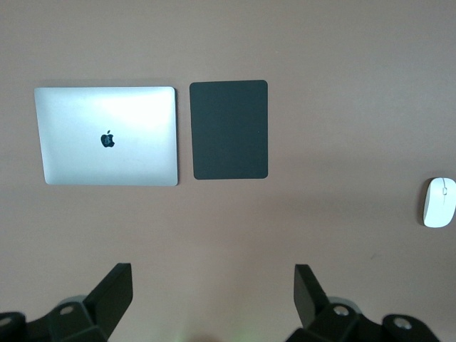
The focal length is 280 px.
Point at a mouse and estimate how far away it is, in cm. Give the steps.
Position in the image: (440, 196)
Opposite edges: (437, 227), (443, 178)
Apparent span = √((443 - 437)² + (227 - 178)²) = 49 px
Actual span ≈ 11.1 cm
Distance = focal length × actual span / apparent span = 280 × 11.1 / 49 = 63.4 cm
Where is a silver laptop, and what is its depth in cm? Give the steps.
Position in the image: (105, 135)
Opposite edges: (39, 136), (176, 136)
Apparent span = 176 - 39 = 137 px
Actual span ≈ 30.7 cm
Distance = focal length × actual span / apparent span = 280 × 30.7 / 137 = 62.7 cm
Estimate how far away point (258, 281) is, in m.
0.654
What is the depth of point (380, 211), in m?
0.616
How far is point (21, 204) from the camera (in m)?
0.636
